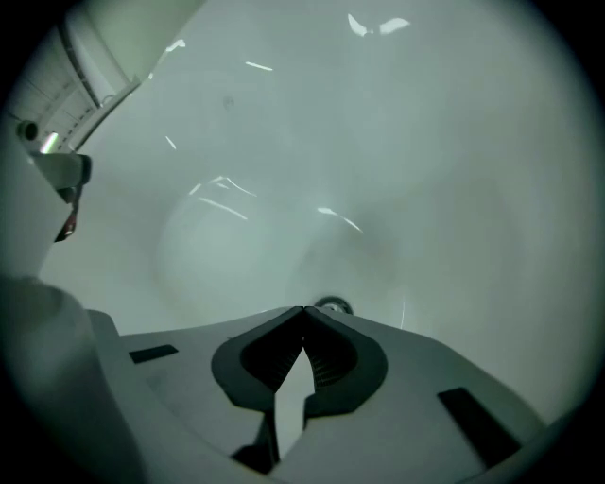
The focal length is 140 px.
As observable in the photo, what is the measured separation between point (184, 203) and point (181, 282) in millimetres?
305

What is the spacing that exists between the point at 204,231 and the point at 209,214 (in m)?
0.063

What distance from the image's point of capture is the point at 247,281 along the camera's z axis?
40.7 cm

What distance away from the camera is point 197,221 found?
1.484 feet

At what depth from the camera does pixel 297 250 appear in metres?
0.406

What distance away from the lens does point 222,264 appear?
42.4cm

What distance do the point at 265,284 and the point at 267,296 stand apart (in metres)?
0.037

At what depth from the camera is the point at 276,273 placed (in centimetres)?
40.3

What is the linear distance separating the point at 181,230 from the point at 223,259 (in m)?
0.246

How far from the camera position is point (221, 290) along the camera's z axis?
0.409 metres

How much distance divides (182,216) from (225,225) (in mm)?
222

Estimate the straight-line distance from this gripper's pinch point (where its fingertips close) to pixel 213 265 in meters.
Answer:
0.435

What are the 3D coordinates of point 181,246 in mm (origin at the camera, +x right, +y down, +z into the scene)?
(-466, 29, 454)

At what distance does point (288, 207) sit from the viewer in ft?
1.336

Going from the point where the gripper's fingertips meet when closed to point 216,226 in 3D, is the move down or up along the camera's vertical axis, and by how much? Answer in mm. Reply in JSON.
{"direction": "up", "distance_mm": 95}

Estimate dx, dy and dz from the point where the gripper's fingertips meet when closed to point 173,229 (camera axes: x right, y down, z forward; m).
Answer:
(-0.522, -0.092, 0.359)

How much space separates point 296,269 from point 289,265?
0.023m

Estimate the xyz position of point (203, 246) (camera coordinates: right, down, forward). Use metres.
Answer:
(-0.346, 0.026, 0.441)

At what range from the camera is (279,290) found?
393 mm

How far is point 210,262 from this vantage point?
43.0cm

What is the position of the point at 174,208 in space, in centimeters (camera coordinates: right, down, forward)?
(-53.1, -12.6, 46.6)

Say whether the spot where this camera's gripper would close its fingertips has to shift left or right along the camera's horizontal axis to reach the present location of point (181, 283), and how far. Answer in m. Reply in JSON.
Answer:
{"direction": "left", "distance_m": 0.457}
